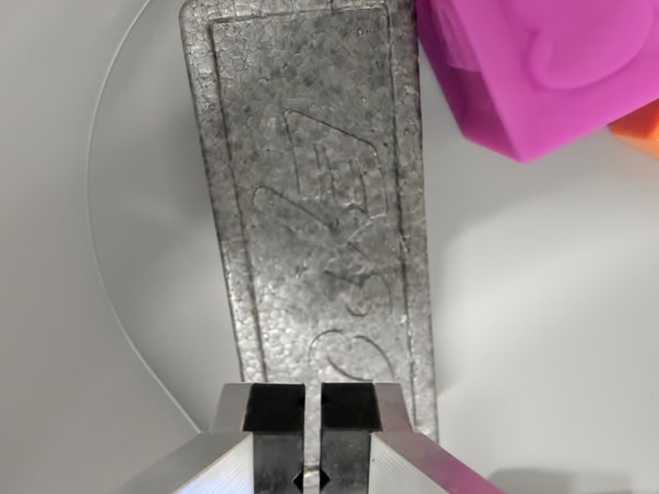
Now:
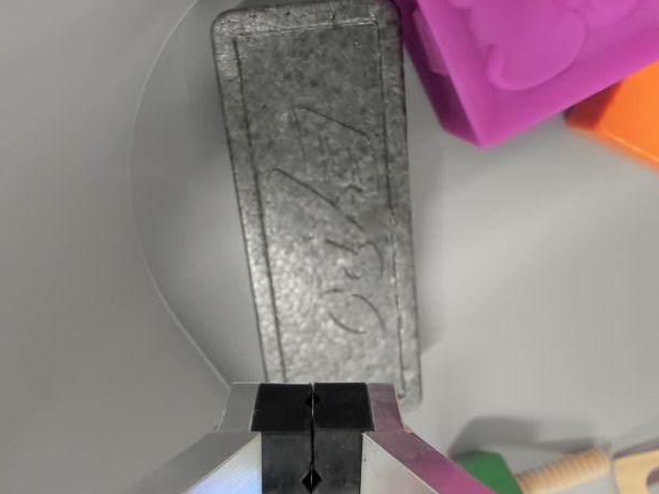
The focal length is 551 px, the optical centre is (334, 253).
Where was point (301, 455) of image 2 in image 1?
moved
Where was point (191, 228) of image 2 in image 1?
[163, 255]
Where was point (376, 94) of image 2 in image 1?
[385, 94]
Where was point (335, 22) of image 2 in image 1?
[334, 5]
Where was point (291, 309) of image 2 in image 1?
[282, 352]
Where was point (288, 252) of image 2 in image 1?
[277, 285]
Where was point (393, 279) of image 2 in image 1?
[404, 318]
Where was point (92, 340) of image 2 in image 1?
[46, 387]
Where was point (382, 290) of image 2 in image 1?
[391, 330]
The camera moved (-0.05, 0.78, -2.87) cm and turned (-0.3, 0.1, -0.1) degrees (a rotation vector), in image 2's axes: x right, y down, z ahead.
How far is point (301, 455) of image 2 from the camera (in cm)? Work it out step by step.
In image 1: it moved, so can't triangulate
Depth ≈ 9.8 cm
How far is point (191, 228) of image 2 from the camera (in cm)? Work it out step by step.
In image 1: (163, 255)
Lens distortion: small
With the camera's turn undone = (163, 255) rotated by (0.3, -0.1, 0.1) degrees = (162, 252)
Parallax in x = 162 - 191 = -29 px
Pixels from centre = 162 - 334 = -172 px
Depth = (focal length · move right - pixels from centre · move ahead) / parallax = (551 · (-0.05) - (-172) · (-2.87)) / (-29) = (-27.55 - 493.64) / (-29) = -521.19 / (-29) = 18.0 cm
